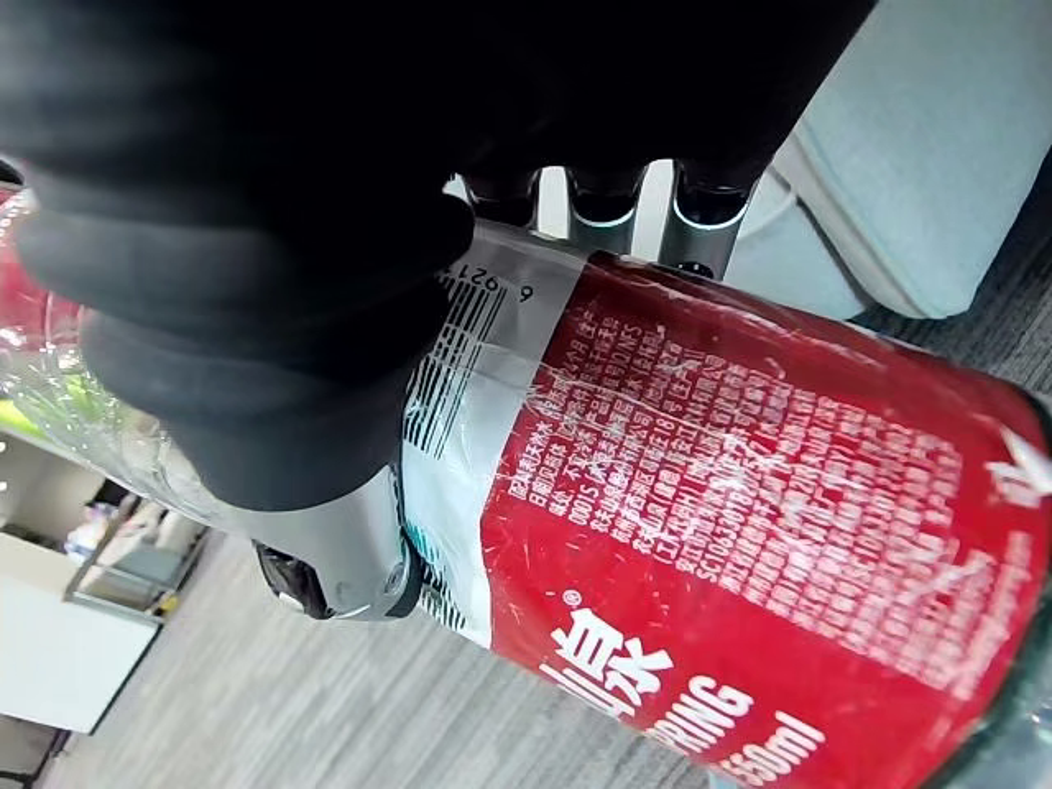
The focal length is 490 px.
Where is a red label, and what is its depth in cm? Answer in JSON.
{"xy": [765, 526], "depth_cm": 7.4}
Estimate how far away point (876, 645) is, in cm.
6.8
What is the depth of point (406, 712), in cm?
87.9
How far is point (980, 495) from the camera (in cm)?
7.0
